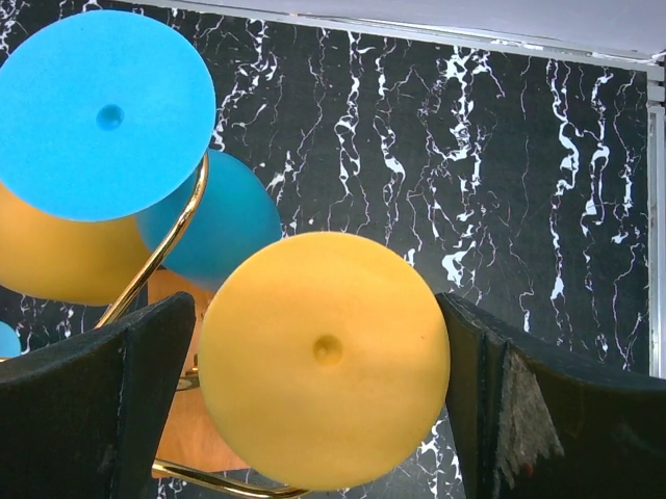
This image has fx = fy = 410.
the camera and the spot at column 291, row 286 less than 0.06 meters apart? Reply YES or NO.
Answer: NO
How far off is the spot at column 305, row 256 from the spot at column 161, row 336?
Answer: approx 0.047 meters
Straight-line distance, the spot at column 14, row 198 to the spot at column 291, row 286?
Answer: It's about 0.179 meters.
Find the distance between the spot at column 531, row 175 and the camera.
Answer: I'd say 0.496 meters.
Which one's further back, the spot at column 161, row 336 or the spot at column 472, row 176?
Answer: The spot at column 472, row 176.
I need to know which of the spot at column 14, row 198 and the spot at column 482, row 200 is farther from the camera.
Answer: My answer is the spot at column 482, row 200.
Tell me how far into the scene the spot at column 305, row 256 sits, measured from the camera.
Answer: Around 0.123 meters.
